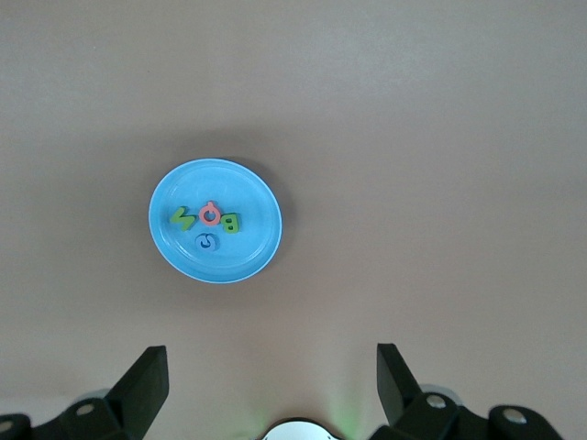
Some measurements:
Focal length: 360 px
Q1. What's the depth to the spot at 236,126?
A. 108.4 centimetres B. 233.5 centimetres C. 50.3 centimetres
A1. C. 50.3 centimetres

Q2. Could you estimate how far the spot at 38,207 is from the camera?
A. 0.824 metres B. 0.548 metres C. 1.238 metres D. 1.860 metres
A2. B. 0.548 metres

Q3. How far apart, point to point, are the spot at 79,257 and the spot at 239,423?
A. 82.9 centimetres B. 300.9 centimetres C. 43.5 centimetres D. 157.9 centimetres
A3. C. 43.5 centimetres

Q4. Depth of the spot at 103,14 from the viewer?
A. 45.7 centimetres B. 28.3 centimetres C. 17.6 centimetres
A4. A. 45.7 centimetres

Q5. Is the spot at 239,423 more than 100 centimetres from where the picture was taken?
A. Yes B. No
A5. B. No

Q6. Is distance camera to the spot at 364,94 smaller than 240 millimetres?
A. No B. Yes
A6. A. No

